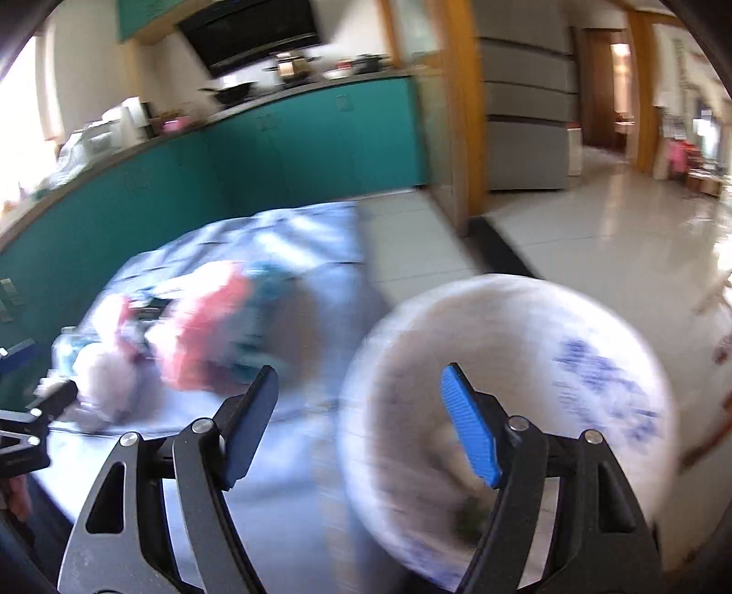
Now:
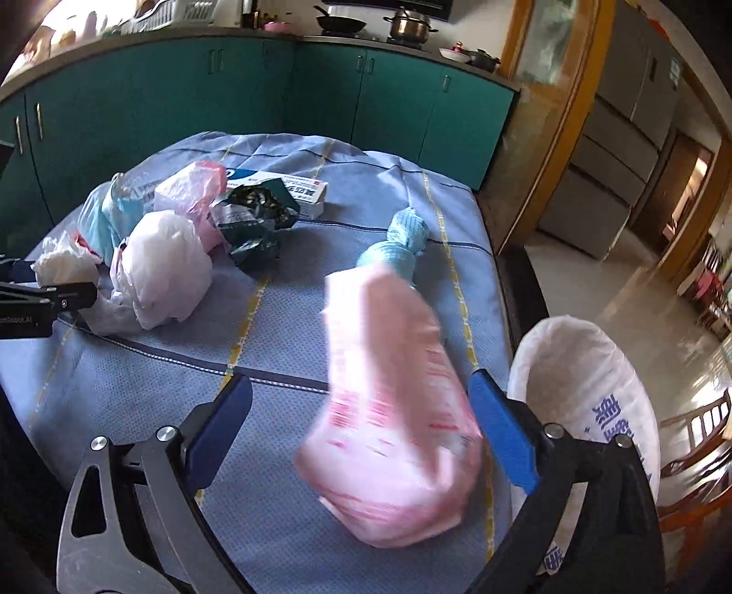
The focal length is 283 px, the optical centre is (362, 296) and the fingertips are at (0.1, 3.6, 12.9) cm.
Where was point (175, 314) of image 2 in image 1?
[118, 407]
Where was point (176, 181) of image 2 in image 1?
[99, 319]
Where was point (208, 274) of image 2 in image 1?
[132, 376]
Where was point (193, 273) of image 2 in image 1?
[121, 379]
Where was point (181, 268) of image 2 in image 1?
[111, 378]
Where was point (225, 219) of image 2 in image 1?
[131, 336]
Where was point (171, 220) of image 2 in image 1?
[96, 349]
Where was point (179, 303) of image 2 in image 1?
[119, 399]
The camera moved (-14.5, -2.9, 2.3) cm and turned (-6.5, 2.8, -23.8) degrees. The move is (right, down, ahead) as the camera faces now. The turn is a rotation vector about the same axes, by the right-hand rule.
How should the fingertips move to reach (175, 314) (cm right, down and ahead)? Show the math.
In image 1: (118, 407)
Lens distortion: too large to triangulate
Depth ≈ 15.2 cm
Right of the camera ≈ -12.0 cm
Down from the camera ≈ 1.2 cm
From the fingertips = (right, down, depth) − fingertips = (-12.0, 1.2, 15.2) − (0.1, 3.6, 12.9) = (-12.1, -2.4, 2.3) cm
Between the fingers? no
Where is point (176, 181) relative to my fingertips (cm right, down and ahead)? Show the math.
In image 1: (99, 319)
Lens distortion: too large to triangulate
Depth ≈ 17.3 cm
Right of the camera ≈ -14.6 cm
Down from the camera ≈ -9.1 cm
From the fingertips = (right, down, depth) − fingertips = (-14.6, -9.1, 17.3) − (0.1, 3.6, 12.9) = (-14.7, -12.7, 4.4) cm
Between the fingers? no
